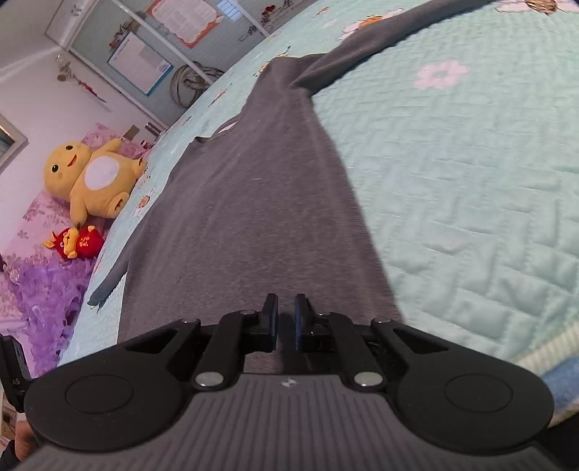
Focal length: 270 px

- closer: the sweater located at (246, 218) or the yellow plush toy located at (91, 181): sweater
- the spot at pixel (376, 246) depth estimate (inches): 6.2
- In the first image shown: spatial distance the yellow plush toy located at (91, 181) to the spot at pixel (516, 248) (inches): 63.0
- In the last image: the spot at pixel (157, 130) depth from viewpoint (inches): 80.6
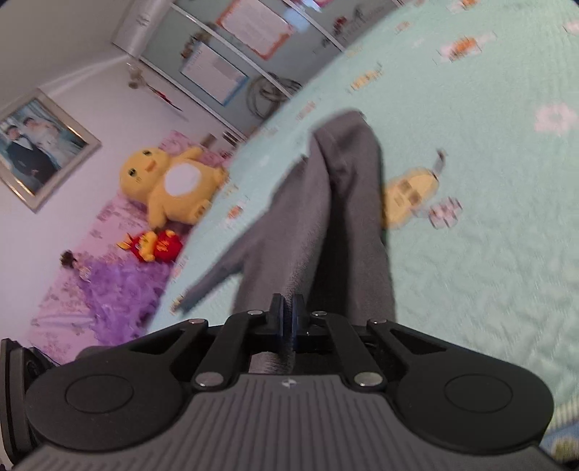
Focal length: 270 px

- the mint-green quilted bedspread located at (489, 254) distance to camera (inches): 6.8
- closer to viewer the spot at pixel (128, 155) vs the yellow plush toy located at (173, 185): yellow plush toy located at (173, 185)
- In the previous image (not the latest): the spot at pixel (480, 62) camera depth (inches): 6.5
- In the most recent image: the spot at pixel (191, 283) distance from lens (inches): 32.0
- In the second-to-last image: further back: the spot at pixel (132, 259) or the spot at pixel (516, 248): spot at pixel (132, 259)
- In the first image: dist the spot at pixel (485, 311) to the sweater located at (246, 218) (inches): 8.3
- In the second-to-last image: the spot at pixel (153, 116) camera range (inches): 89.8
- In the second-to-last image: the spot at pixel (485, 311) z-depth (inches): 3.8
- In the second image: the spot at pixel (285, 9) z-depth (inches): 66.6
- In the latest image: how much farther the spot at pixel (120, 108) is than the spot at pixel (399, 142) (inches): 53.9
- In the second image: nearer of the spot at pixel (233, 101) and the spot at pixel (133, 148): spot at pixel (133, 148)
